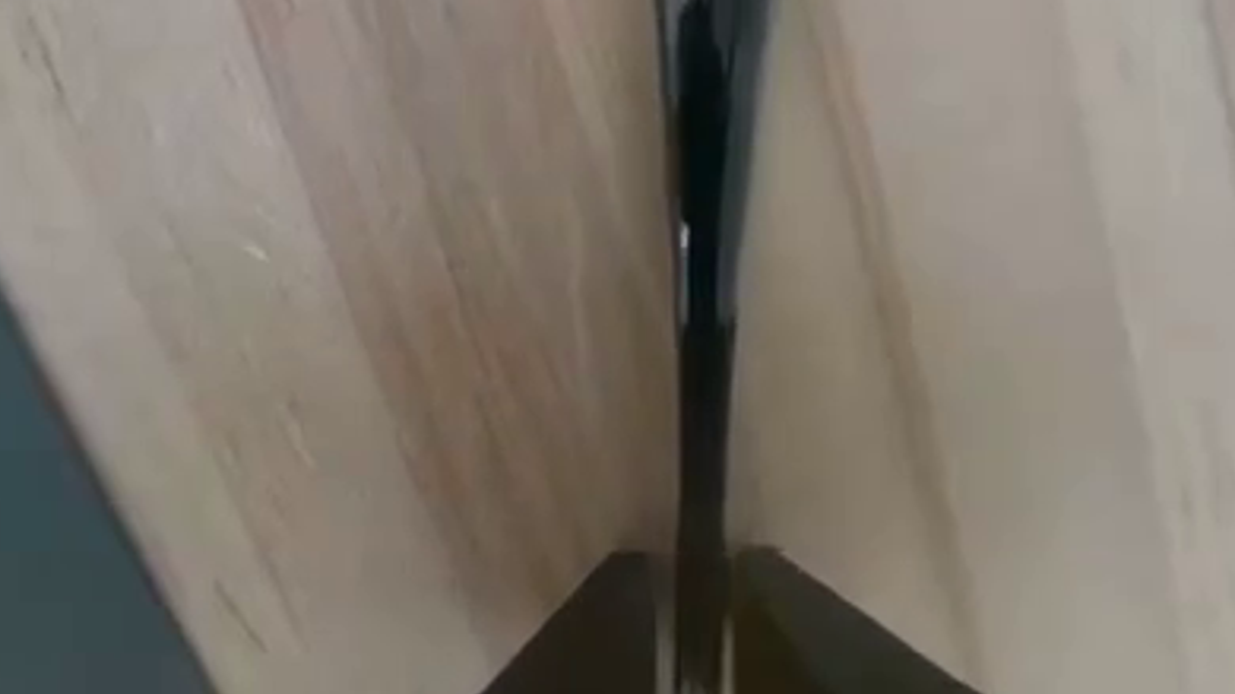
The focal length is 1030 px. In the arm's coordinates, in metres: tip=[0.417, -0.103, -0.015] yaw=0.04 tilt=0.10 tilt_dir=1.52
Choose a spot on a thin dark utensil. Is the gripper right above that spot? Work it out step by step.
Thin dark utensil: at (695, 223)
Spot straight below the gripper: (699, 593)
Gap right in the image ≈ -0.002 m
Gap up in the image ≈ 0.039 m
Image right, in the arm's axes = (cos(yaw), sin(yaw)) = (cos(0.04), sin(0.04)) = (0.999, 0.040)
Image up, in the arm's axes = (-sin(yaw), cos(yaw)) = (-0.040, 0.999)
Move = gap right * image right + gap up * image up = -0.002 * (0.999, 0.040) + 0.039 * (-0.040, 0.999) = (-0.004, 0.039) m
Goal = tip + move = (0.417, -0.103) + (-0.004, 0.039) = (0.413, -0.064) m
Length of the move = sqrt((-0.004)^2 + 0.039^2) = 0.039 m
Lined up (within 0.02 m)? 0.039 >= 0.02, so no
